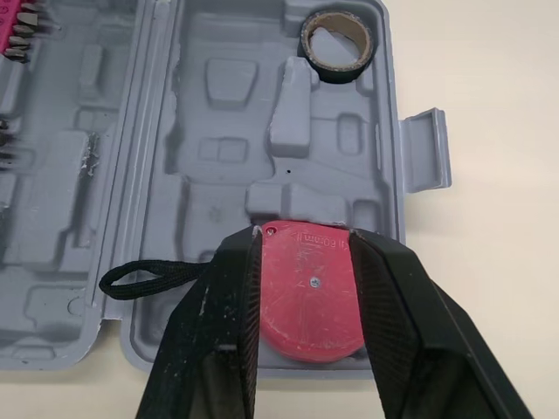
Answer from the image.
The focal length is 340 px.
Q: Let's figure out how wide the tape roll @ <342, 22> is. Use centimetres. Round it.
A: Around 4 cm
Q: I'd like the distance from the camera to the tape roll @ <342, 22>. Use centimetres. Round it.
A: Around 19 cm
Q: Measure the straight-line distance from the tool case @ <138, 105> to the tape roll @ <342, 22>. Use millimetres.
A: Around 122 mm
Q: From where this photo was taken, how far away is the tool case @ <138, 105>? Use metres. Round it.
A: Around 0.16 m
